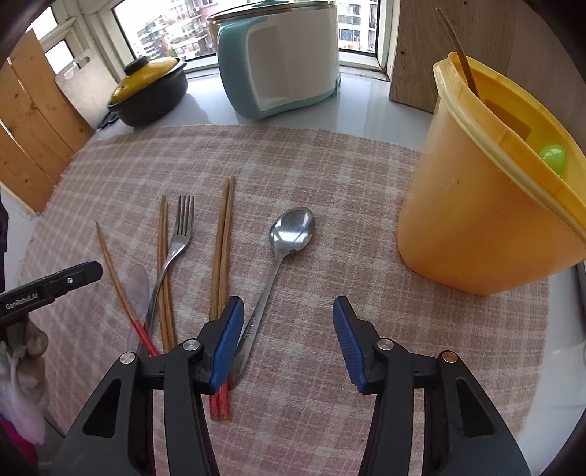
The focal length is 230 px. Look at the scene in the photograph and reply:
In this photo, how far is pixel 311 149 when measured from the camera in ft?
0.743

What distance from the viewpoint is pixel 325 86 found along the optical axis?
241mm

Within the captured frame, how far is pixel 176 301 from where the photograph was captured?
17.5 cm

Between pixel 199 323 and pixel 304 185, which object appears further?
pixel 304 185

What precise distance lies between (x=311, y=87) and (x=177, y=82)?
0.794 feet

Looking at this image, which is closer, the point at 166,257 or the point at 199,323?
the point at 199,323

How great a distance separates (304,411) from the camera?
0.131 meters

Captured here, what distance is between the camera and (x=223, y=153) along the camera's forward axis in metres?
0.239

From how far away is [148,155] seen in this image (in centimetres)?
26.4

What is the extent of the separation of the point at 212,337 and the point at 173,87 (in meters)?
0.404

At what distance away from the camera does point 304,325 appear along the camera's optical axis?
158mm

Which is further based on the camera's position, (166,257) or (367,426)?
(166,257)

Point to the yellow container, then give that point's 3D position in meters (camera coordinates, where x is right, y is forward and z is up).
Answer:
(476, 204), at (0.080, 0.070, 0.016)

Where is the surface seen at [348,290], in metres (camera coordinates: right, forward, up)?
(0.046, 0.165, -0.036)

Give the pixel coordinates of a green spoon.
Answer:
(552,159)

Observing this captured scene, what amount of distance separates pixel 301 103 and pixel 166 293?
268mm

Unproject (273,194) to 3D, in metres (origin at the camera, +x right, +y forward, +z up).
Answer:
(-0.014, 0.207, 0.046)

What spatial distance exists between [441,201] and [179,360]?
13.5cm

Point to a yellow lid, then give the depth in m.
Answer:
(144, 77), 0.237 m

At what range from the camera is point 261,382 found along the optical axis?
0.471 feet

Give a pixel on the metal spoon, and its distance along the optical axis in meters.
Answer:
(293,227), 0.187 meters
